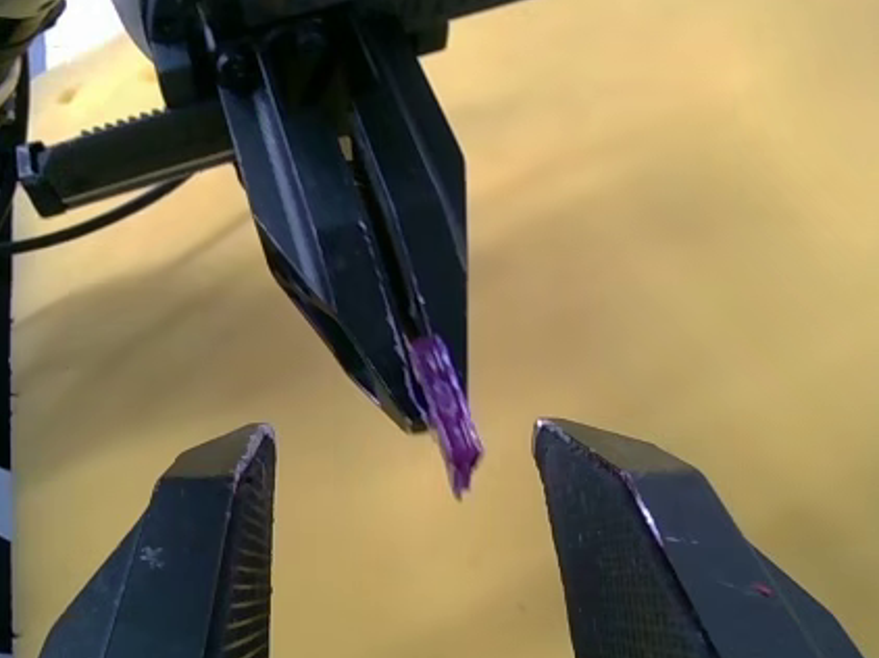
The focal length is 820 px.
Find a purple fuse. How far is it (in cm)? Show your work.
Position in the image: (446, 402)
Edge pixels: (424, 338), (470, 481)
Size in the image = sqrt((470 - 424)^2 + (481 - 338)^2) = 150 px
Real size: about 2.0 cm
Depth = focal length * real size / size in the image = 820 * 2.0 / 150 = 10.9 cm
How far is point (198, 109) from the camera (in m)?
0.157
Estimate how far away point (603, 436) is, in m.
0.092
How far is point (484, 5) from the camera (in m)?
0.149
